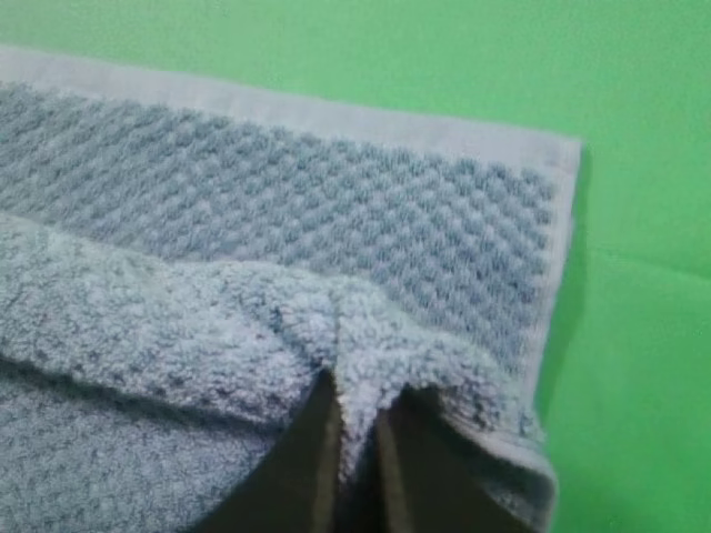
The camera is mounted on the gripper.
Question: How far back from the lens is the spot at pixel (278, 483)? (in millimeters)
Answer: The estimated depth of the spot at pixel (278, 483) from the camera is 77 millimeters.

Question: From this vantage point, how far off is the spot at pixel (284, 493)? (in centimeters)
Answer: In camera coordinates, the spot at pixel (284, 493) has a depth of 7.4 centimeters.

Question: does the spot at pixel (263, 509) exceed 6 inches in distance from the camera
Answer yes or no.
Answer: No

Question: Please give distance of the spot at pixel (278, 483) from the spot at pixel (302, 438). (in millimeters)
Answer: The straight-line distance between the spot at pixel (278, 483) and the spot at pixel (302, 438) is 13 millimeters.

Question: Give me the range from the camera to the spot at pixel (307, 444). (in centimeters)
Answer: The spot at pixel (307, 444) has a depth from the camera of 8.7 centimeters.

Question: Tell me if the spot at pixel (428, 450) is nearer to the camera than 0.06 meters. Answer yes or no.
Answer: No

